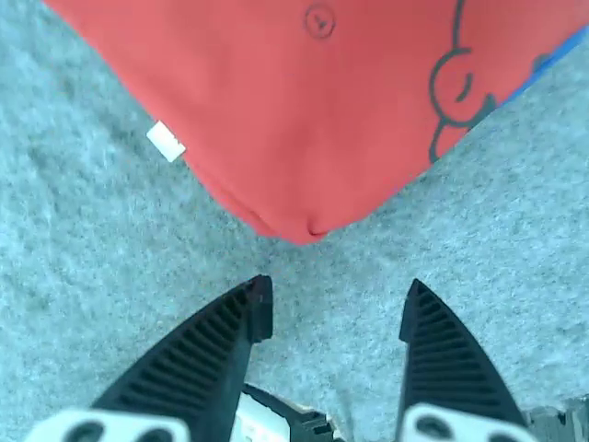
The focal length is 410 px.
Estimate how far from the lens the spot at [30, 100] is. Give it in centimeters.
about 19.4 cm
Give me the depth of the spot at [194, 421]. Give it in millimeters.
about 79 mm
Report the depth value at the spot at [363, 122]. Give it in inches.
about 6.2 in
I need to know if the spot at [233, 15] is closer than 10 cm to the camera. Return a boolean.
false
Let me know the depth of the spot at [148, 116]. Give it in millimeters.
about 196 mm
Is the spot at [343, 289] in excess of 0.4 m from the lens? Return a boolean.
false
